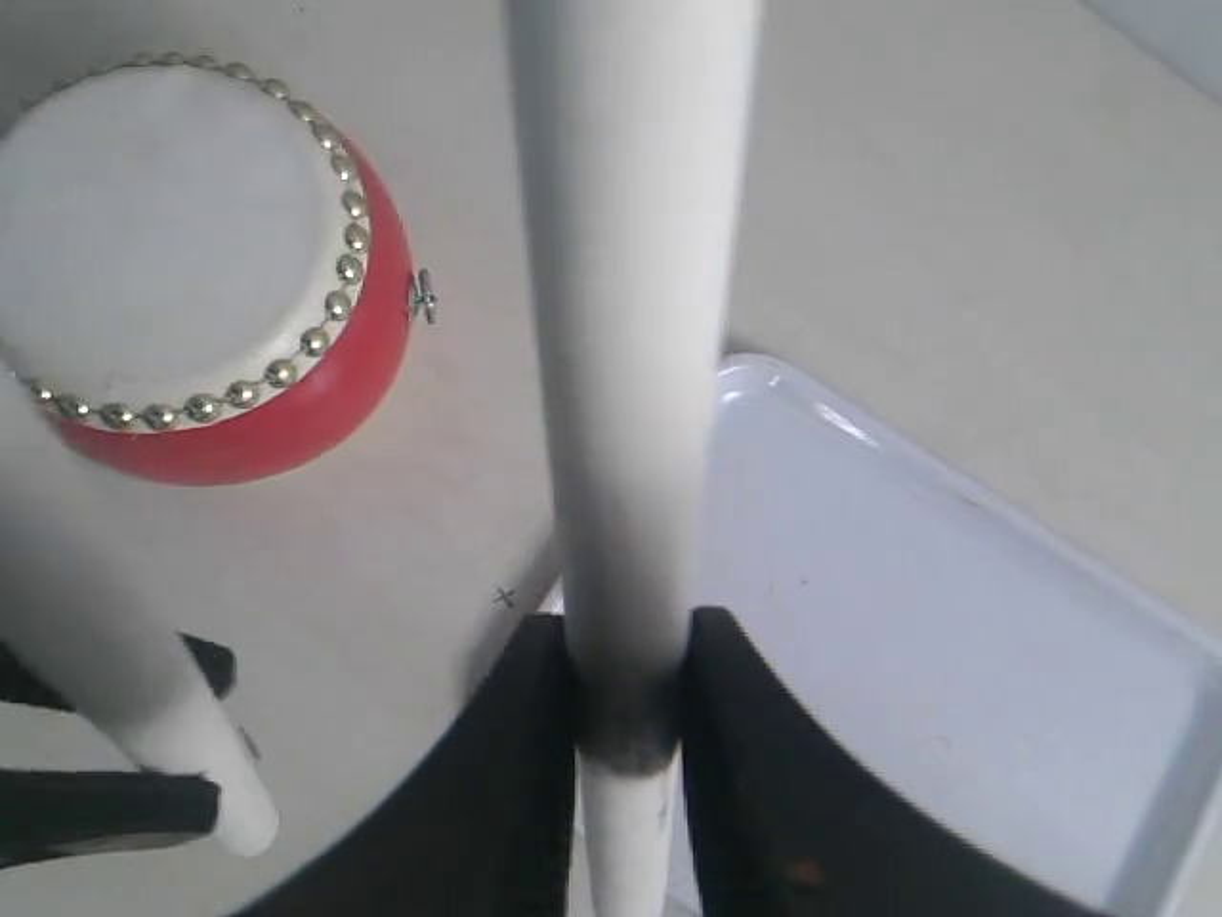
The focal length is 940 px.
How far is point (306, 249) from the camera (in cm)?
27.8
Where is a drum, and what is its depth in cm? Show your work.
Position in the image: (210, 287)
Endpoints: (216, 63), (216, 482)
Apparent span = 482 - 63 = 419 px
Actual span ~ 13.0 cm
Depth = focal length * actual span / apparent span = 940 * 13.0 / 419 = 29.2 cm
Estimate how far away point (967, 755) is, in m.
0.368
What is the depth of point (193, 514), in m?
0.364
